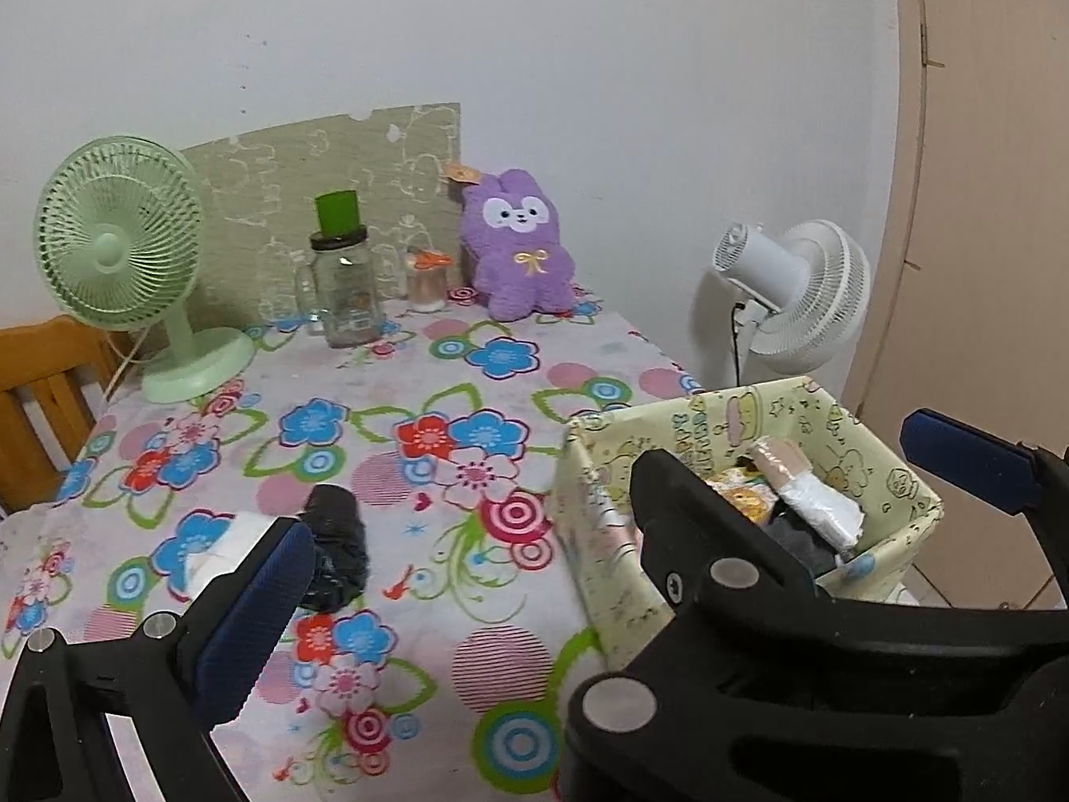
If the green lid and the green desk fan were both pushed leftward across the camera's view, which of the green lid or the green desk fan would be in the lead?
the green desk fan

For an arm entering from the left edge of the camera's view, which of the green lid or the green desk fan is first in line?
the green desk fan

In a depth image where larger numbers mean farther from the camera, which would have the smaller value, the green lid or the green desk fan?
the green desk fan

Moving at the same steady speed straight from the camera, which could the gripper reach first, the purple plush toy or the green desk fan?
the green desk fan

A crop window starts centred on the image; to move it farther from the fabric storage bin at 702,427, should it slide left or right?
left

